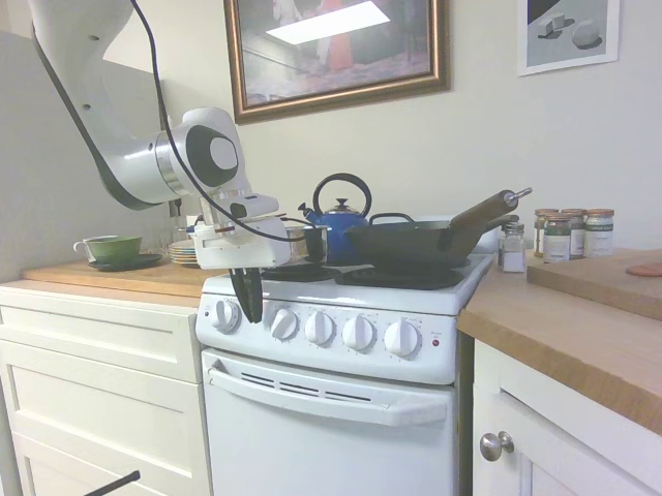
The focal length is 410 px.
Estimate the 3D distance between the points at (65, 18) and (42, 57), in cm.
7.6
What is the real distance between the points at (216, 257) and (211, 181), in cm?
18.2
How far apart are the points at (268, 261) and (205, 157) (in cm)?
17.9
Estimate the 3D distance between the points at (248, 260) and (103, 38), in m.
0.341
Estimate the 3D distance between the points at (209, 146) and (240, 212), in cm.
11.1
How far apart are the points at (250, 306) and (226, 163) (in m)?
0.245
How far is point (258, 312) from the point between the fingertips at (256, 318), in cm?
1.6
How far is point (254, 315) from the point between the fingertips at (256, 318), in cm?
1.7
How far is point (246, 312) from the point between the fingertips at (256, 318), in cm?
2.0
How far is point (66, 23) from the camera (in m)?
0.427
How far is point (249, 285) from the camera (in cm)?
67.3
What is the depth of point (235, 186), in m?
0.633
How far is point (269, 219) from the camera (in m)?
0.622
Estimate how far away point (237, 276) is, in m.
0.686
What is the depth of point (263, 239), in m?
0.611
